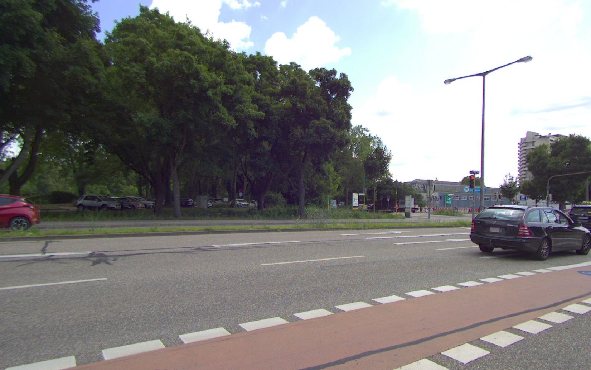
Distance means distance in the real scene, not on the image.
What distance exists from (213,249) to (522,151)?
204 ft

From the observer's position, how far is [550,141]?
186ft

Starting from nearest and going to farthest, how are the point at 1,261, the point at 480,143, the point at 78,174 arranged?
1. the point at 1,261
2. the point at 480,143
3. the point at 78,174

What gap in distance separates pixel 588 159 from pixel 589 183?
1265 centimetres

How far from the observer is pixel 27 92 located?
18506 millimetres

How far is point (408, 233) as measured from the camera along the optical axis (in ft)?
47.2

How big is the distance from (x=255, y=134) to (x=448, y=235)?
16.8 meters

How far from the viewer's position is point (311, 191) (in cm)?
5205

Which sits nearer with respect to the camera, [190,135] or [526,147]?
[190,135]

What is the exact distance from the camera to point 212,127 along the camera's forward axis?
2178cm

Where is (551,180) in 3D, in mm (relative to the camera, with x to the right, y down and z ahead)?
(38151, -689, 53274)

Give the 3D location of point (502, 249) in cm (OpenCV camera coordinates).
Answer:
(612, 184, 1045)

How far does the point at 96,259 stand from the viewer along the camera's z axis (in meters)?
7.29

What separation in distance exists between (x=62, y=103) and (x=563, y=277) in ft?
75.3

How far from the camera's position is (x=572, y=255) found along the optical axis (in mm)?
9894

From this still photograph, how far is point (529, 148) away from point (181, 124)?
181 ft

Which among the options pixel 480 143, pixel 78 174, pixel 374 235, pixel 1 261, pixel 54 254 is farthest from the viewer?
pixel 78 174

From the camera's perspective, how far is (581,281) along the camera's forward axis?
6461mm

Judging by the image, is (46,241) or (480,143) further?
(480,143)

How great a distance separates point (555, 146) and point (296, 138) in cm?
4959

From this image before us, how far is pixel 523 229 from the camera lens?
8.96 metres

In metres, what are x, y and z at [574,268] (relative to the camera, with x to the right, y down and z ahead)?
(6.19, 1.78, 7.86)

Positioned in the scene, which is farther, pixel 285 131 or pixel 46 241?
pixel 285 131
